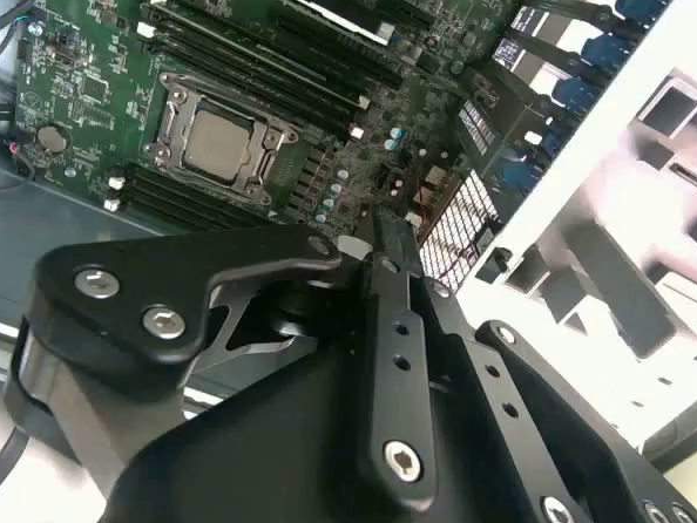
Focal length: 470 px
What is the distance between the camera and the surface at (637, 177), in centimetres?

Estimated at 35.5 cm.

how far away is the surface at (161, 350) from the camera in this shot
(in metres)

Depth: 0.069 m.

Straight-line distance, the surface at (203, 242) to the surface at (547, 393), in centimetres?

Roughly 8.3 cm.

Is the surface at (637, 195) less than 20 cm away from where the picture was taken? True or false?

False.

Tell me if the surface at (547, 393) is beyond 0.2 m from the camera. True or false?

False.

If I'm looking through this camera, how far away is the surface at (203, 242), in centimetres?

I'd estimate 9.7 cm.

